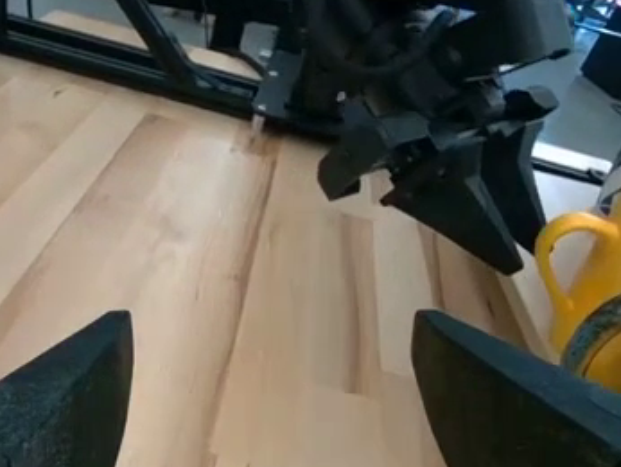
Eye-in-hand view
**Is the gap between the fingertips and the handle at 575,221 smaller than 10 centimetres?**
No

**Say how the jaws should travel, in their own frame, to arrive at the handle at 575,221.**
Right: 17.7 centimetres / down: 4.9 centimetres / forward: 19.8 centimetres

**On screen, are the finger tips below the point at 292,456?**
No

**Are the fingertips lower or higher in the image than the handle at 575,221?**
Lower

